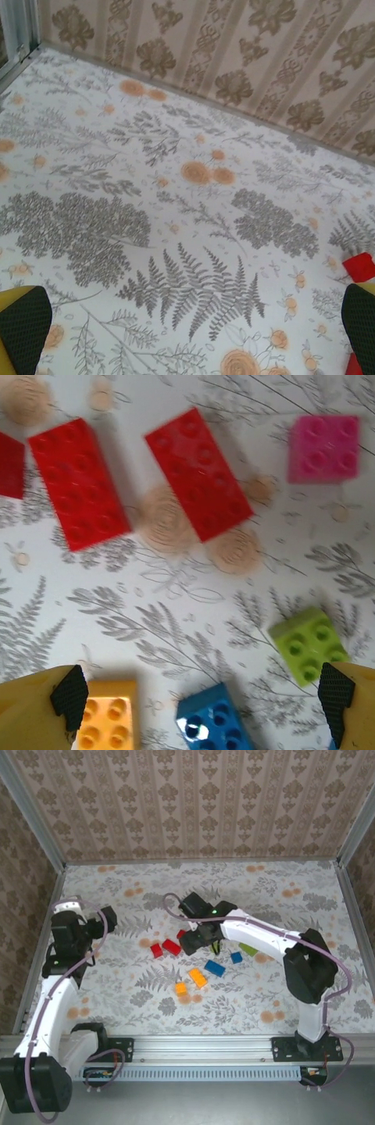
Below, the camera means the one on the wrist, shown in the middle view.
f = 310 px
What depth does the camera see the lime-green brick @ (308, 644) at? 16.0 cm
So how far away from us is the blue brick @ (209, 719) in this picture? 16.7 cm
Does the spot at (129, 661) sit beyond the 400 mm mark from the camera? no
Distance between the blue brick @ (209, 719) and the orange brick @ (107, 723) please 5.6 cm
